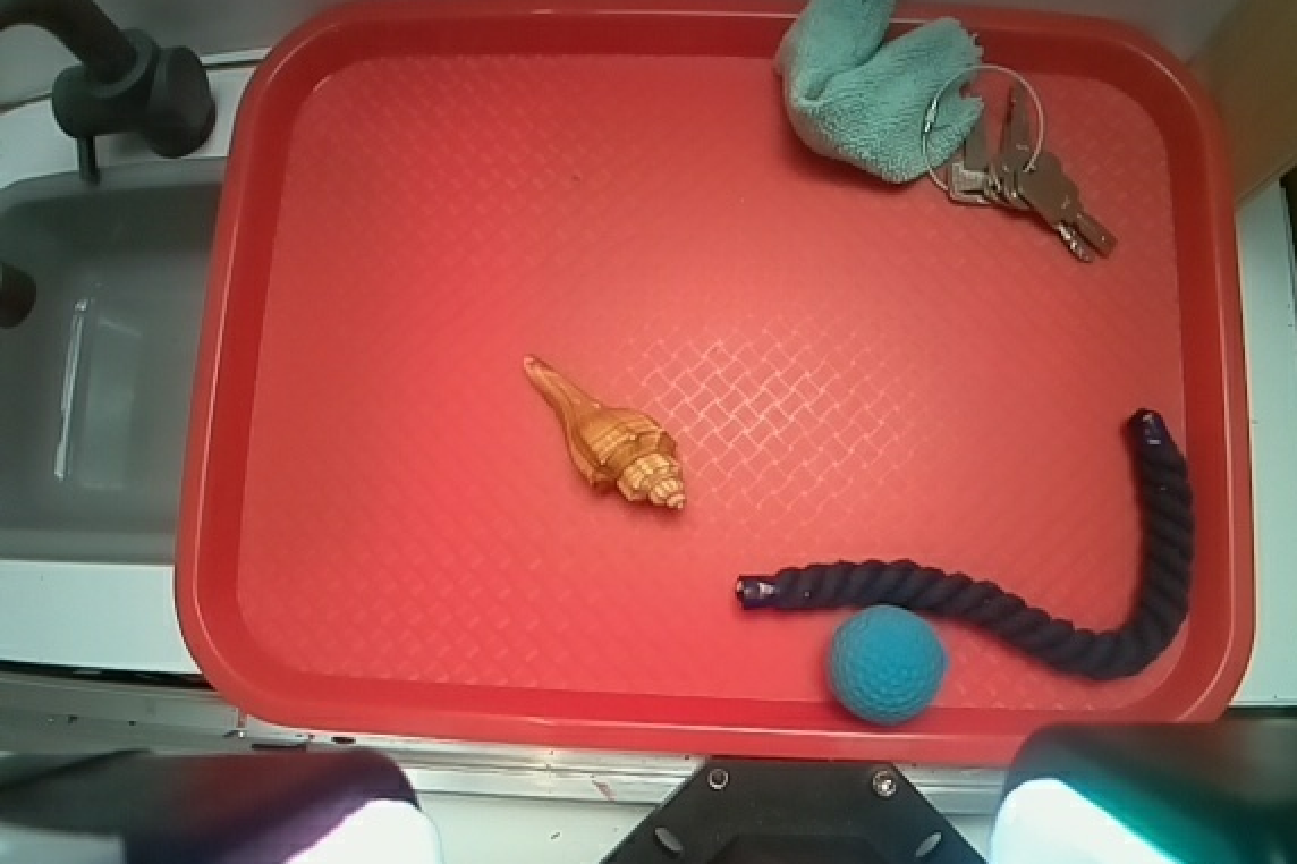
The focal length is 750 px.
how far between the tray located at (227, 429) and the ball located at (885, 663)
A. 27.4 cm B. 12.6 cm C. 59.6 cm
A.
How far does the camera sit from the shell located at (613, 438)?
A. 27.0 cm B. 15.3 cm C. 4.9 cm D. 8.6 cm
A.
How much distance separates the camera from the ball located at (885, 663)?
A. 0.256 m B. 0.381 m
A.
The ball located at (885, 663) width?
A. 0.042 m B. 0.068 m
A.
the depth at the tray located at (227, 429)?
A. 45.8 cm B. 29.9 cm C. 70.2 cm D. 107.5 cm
B.
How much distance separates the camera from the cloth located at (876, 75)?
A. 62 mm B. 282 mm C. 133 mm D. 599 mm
B.
